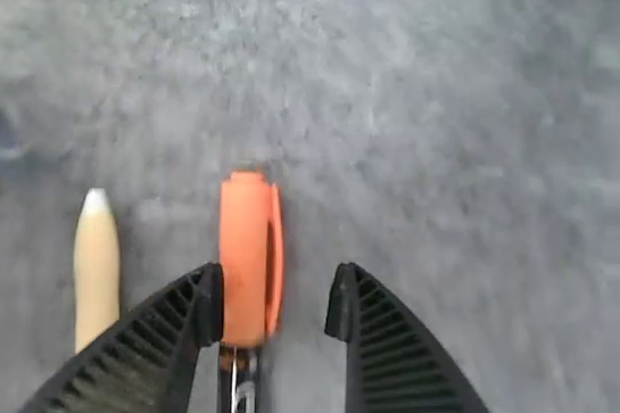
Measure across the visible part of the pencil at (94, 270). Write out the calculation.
Physical span ≈ 1.2 cm
Edge pixels: (73, 270), (120, 270)
Apparent span = 120 − 73 = 47 px
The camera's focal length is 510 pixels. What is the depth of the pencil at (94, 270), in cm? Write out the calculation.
Distance = focal length × physical span ÷ apparent span = 510 × 1.2 ÷ 47 = 13.0 cm
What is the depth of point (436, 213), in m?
0.135
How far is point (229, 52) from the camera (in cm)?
13.5
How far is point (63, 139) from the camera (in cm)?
13.6
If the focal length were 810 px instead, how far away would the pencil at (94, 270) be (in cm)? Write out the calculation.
Distance = focal length × physical span ÷ apparent span = 810 × 1.2 ÷ 47 = 20.7 cm
